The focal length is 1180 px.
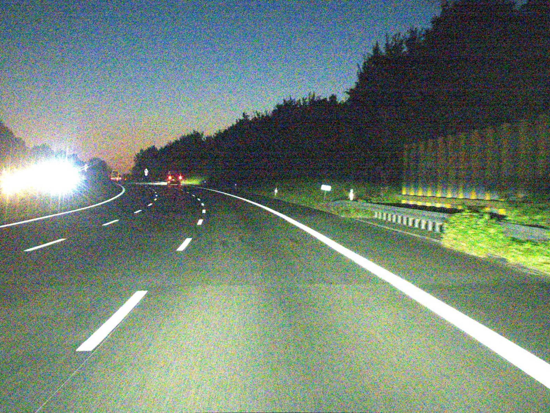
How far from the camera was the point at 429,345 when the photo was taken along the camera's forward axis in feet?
37.4

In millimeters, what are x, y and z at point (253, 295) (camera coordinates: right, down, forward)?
(-302, 1247, 16731)

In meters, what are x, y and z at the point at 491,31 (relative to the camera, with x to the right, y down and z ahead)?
(11.06, -8.87, 60.19)

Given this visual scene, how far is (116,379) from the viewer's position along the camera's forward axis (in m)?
9.52

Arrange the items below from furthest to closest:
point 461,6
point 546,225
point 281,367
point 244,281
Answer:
point 461,6 > point 546,225 > point 244,281 > point 281,367

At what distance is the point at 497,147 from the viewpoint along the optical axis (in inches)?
1369

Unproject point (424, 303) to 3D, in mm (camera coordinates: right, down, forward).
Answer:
(1992, 1274, 15661)

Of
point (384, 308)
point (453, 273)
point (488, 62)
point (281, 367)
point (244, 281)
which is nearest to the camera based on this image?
point (281, 367)

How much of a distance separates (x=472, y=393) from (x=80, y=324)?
5.77 metres

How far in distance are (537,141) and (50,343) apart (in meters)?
21.5

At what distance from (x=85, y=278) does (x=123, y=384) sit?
34.7ft

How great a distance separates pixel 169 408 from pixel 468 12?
56580 millimetres

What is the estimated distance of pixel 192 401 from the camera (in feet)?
27.9

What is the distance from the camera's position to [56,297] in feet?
53.8

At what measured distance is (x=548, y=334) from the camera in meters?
12.2

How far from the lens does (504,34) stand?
6118 centimetres

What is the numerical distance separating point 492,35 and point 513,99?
32.7 feet

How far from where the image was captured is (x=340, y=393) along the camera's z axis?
873cm

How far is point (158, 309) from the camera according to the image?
1490cm

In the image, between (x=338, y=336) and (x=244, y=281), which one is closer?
(x=338, y=336)

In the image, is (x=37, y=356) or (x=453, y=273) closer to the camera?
(x=37, y=356)

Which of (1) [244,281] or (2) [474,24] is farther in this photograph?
(2) [474,24]

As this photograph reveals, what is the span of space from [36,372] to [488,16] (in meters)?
55.2
